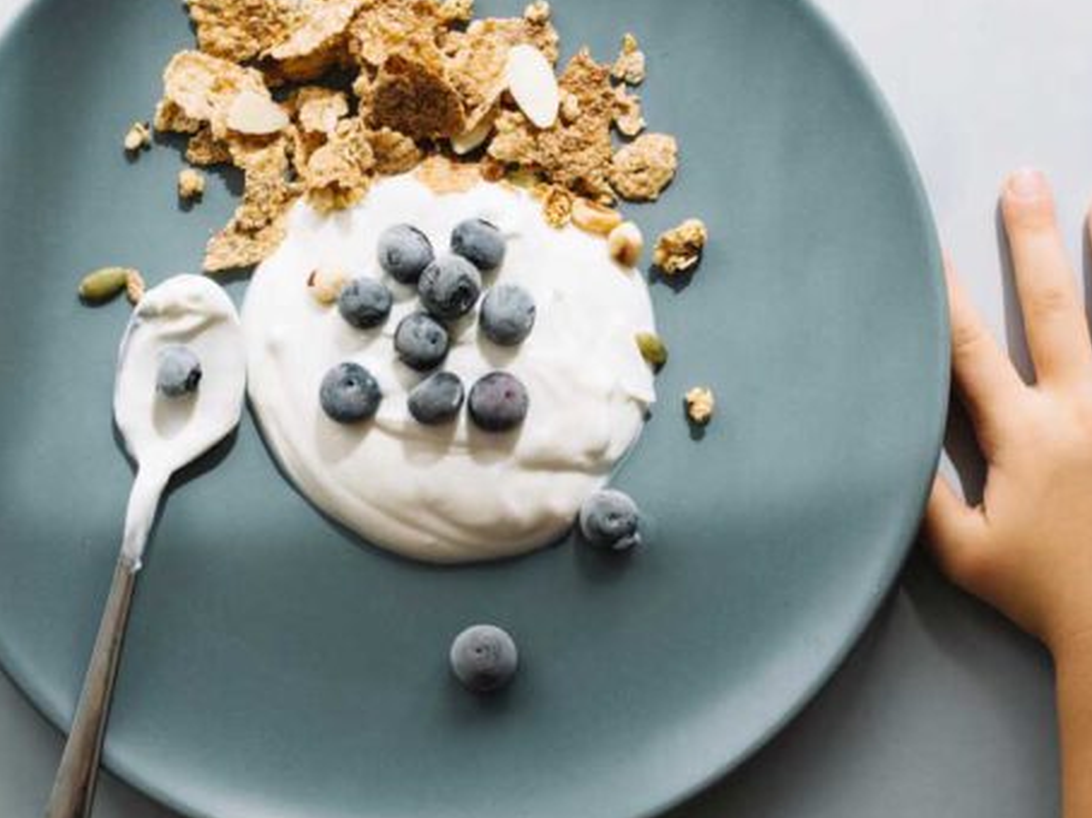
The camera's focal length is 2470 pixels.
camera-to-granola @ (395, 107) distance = 63 cm.
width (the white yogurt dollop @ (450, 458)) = 10 cm.
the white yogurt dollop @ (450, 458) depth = 62 cm.
